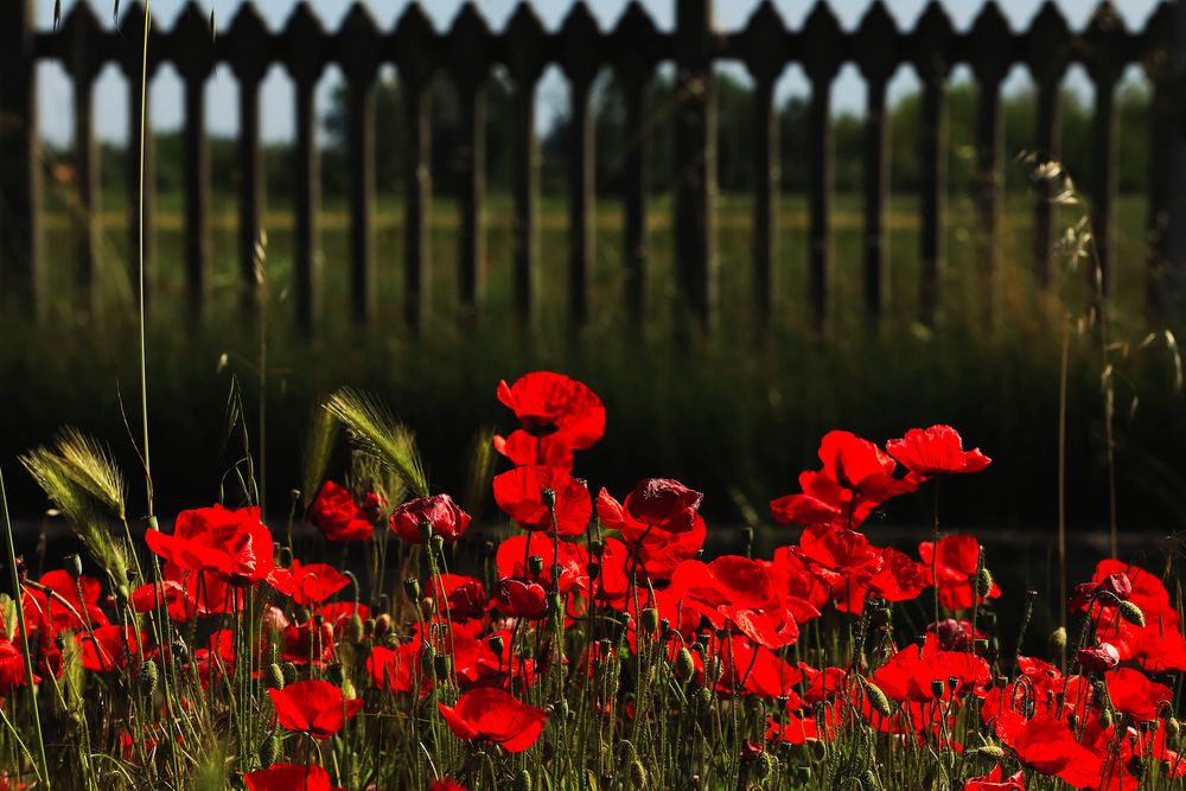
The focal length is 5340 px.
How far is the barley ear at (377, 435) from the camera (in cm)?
563.7
